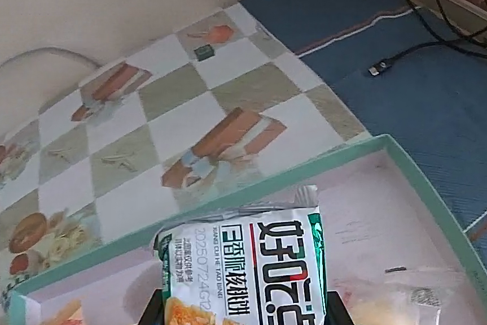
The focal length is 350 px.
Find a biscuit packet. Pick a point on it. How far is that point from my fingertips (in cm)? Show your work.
Where the fingertips would meet: at (244, 302), depth ≈ 12.9 cm
Biscuit packet: at (243, 273), depth ≈ 9.9 cm
Forward = object depth - fingertip depth = 9.9 - 12.9 = -3.0 cm
Right of the fingertips ≈ -0.1 cm
Down from the fingertips ≈ -1.7 cm
Straight-line distance = sqrt(forward^2 + right^2 + down^2) = sqrt((-3.0)^2 + (-0.1)^2 + (-1.7)^2) = 3.4 cm
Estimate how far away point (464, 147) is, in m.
0.221
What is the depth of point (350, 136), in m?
0.250
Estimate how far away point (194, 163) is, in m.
0.271
